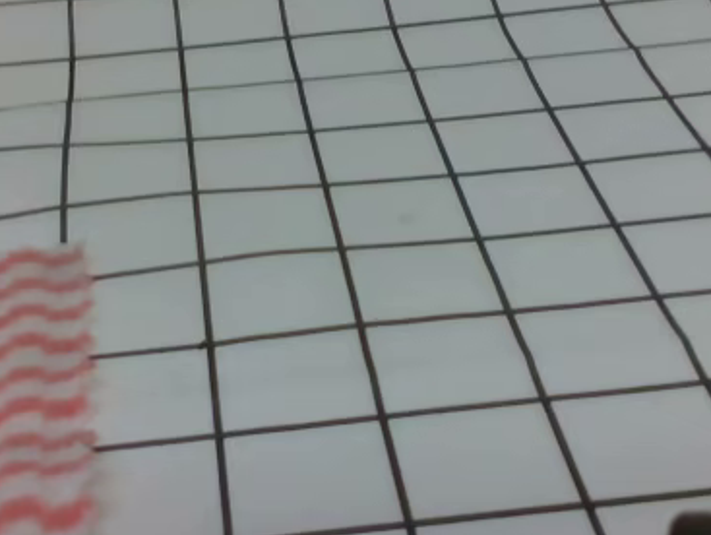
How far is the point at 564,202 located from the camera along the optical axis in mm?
432

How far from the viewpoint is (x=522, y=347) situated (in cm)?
37.3

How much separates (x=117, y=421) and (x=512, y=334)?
0.13 meters

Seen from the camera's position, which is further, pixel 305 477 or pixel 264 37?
pixel 264 37

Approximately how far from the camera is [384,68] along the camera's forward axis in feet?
1.64

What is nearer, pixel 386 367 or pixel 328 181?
pixel 386 367

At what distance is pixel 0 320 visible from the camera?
0.36 meters

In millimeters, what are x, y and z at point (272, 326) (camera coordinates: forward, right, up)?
(374, -26, -19)

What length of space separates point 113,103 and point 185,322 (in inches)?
5.38

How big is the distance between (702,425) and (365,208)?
0.14 metres

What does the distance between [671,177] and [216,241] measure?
0.17 meters

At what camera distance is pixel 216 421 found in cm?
34.1

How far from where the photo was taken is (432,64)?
502mm

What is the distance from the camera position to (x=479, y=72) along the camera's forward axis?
1.636ft

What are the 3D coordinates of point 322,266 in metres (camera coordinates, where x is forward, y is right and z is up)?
(0.398, -0.011, 0.000)

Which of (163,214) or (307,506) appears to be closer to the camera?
(307,506)

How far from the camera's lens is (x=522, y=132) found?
1.529 ft

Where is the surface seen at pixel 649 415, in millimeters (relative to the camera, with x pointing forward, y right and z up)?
(354, 86, -44)

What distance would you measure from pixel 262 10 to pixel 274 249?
0.561 feet

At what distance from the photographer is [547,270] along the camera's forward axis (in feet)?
1.32

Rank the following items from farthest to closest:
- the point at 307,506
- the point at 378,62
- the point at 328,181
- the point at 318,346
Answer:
1. the point at 378,62
2. the point at 328,181
3. the point at 318,346
4. the point at 307,506

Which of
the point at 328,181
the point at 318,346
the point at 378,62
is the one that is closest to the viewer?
the point at 318,346

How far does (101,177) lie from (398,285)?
0.12m
